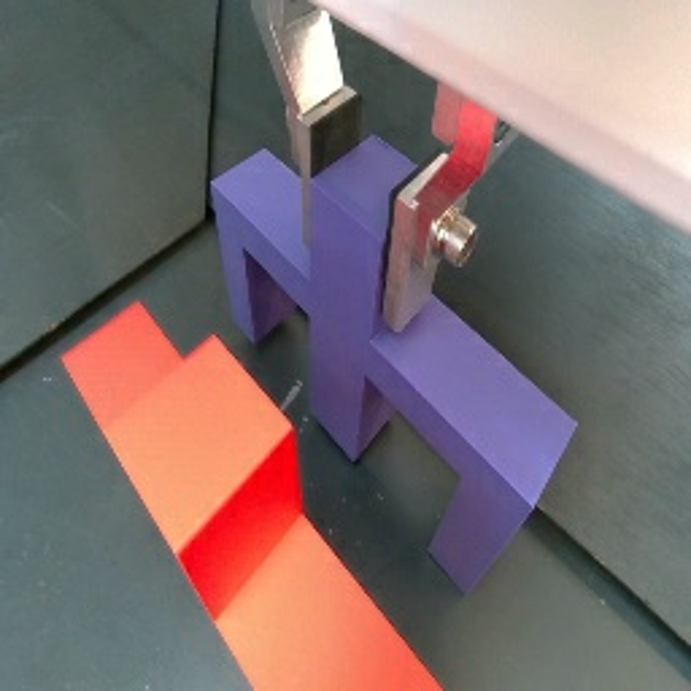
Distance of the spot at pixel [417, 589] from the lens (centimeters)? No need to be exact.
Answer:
17 centimeters
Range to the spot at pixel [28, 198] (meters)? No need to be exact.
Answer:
0.23 meters
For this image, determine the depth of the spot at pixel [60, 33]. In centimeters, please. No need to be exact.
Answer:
24 centimeters
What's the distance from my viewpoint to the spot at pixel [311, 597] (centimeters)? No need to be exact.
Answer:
11 centimeters
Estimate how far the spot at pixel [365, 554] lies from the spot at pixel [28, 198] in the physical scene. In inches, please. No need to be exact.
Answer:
9 inches
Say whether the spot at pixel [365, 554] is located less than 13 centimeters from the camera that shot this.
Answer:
No
